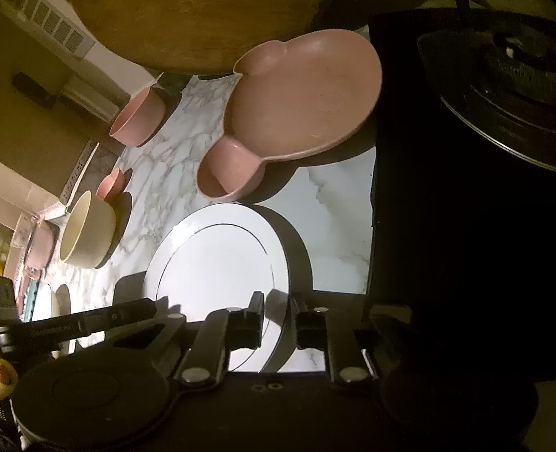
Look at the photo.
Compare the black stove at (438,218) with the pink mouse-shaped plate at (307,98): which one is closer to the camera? The black stove is the nearer one.
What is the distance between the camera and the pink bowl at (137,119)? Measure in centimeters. About 36.4 cm from the camera.
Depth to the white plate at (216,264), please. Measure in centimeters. It's roughly 19.7 cm from the lens.
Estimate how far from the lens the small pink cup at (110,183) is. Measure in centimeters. Roughly 39.8 cm.
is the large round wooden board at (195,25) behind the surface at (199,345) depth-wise Yes.
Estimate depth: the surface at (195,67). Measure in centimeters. Its depth is about 34.5 cm.
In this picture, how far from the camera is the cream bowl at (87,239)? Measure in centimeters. About 28.2 cm.
